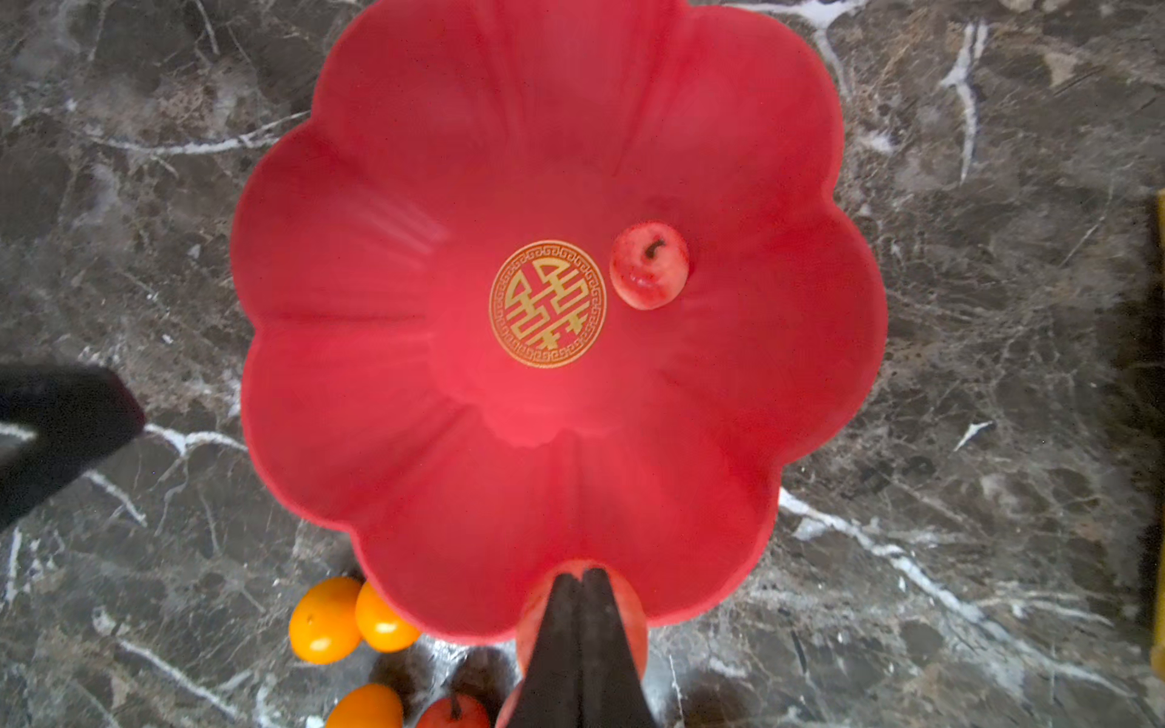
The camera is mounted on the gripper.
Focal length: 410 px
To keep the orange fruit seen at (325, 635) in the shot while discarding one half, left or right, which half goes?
Right.
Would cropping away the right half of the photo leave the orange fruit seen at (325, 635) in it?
Yes.
